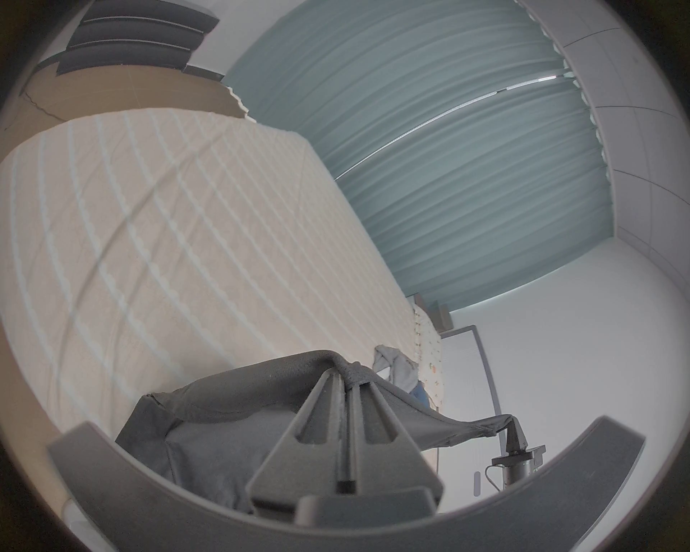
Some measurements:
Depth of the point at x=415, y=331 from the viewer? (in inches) roughly 50.8 in
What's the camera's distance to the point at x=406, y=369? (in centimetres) roughly 64.7 cm
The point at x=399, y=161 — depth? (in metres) roughly 1.236 m
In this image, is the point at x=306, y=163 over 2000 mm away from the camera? no
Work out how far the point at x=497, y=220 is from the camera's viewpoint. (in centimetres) roughly 123.2 cm
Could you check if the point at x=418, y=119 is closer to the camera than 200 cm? yes
